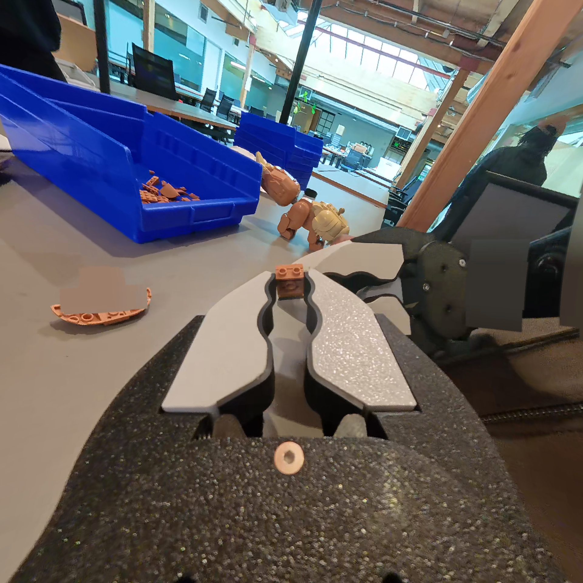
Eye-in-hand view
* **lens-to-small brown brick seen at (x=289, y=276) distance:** 0.137 m
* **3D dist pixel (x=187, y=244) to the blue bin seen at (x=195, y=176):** 0.199 m
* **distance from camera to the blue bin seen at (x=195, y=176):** 0.446 m
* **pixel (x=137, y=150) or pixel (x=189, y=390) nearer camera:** pixel (x=189, y=390)
